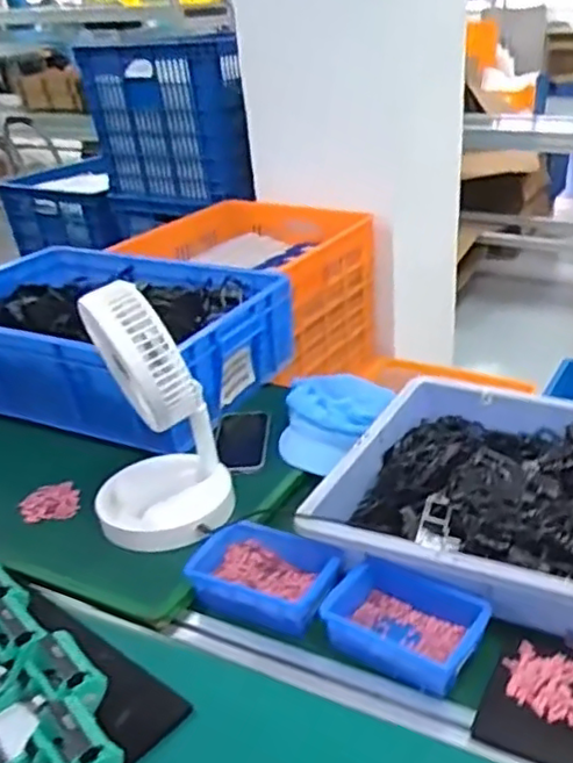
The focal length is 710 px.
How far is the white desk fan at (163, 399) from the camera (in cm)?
81.9
